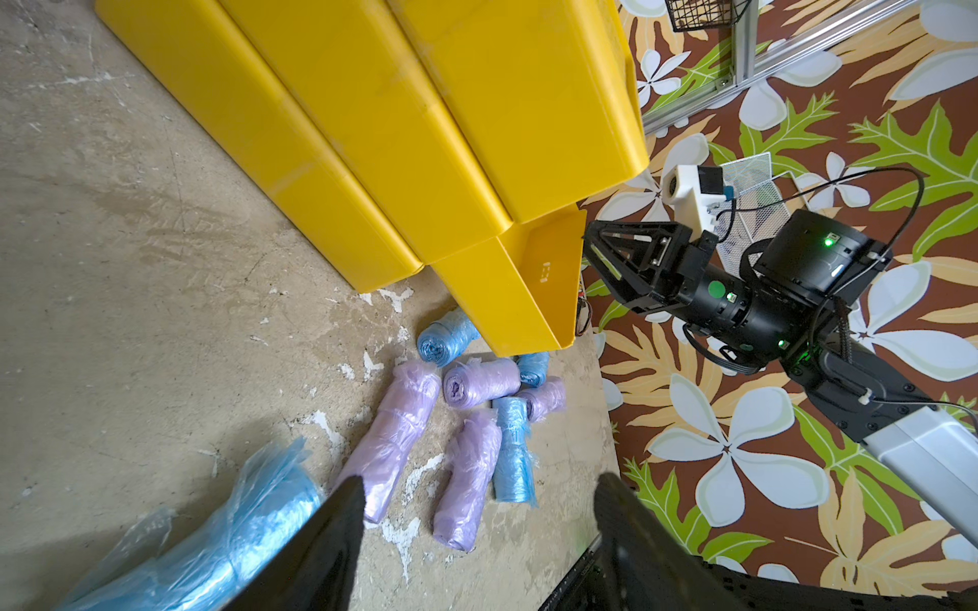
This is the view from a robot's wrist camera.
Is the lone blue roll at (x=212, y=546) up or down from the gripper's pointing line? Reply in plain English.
In the tool frame, pointing straight at the lone blue roll at (x=212, y=546) requires the gripper to move down.

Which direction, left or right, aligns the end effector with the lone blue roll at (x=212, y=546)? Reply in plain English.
In the photo, the lone blue roll at (x=212, y=546) is found to the left of the gripper.

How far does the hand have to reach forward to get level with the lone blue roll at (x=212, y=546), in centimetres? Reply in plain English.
Along the tool axis, the lone blue roll at (x=212, y=546) sits beyond the tool tip by 2.8 cm.

